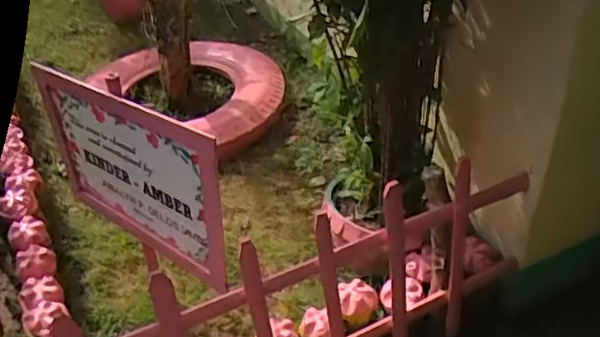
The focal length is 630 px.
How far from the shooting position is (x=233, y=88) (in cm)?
218.4

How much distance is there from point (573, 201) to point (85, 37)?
1.991m

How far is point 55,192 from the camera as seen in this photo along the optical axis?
1789mm

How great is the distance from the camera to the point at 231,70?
2204mm

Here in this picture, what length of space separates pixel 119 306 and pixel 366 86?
2.529 ft

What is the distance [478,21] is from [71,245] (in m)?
1.142

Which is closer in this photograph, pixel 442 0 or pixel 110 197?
pixel 442 0

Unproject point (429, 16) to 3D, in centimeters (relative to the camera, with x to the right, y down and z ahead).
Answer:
(24.9, -29.4, 121.5)

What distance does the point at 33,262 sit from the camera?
1.418 meters

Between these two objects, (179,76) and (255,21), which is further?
(255,21)

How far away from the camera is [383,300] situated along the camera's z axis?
1.305m

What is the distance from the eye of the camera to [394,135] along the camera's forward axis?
1.277 metres

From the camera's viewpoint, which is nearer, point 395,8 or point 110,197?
point 395,8

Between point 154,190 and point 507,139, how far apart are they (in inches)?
28.51

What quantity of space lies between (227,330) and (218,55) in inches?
45.39

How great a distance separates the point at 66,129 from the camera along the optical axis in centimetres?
127.4

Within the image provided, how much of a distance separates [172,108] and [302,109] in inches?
16.93

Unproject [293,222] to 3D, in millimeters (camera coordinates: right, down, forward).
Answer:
(-16, 141, 1662)

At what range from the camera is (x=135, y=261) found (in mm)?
1580

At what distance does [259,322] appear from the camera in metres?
1.063

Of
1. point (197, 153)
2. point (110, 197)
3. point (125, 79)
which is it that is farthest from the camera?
point (125, 79)

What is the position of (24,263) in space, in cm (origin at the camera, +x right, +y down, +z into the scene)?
(-61.9, 21.4, 141.5)

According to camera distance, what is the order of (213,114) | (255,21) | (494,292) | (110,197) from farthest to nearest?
(255,21)
(213,114)
(494,292)
(110,197)
